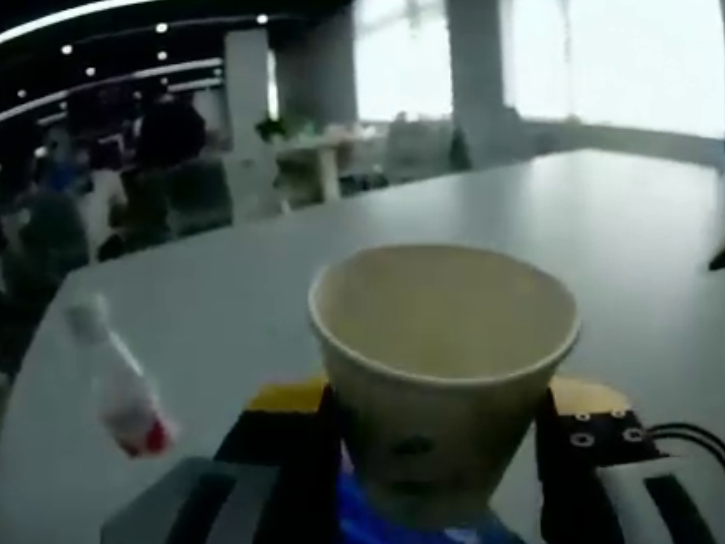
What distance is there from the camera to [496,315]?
0.396ft

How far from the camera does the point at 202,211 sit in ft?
6.228

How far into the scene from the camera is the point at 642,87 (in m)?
1.521

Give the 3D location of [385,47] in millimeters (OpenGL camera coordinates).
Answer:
(163, 2457, -3543)

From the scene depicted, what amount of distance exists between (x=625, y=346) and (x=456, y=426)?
0.366 metres

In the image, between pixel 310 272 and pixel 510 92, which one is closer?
pixel 310 272

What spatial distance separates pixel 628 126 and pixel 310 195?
308.1 cm

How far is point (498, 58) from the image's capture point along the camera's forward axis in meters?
2.406

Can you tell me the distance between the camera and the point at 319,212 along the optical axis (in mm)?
967

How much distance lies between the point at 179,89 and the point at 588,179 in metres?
6.072

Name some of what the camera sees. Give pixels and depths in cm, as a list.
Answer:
- red label (153,435): 20.6 cm
- cream paper cup (442,365): 13.2 cm

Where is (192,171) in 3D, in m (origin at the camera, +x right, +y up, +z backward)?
(-0.931, 0.496, -1.776)

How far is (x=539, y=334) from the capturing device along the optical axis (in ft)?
0.335

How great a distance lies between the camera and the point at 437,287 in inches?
5.04

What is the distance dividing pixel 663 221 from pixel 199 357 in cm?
91.7

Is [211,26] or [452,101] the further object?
[211,26]

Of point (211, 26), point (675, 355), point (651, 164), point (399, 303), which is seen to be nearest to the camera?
point (399, 303)

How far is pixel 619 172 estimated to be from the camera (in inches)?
43.65
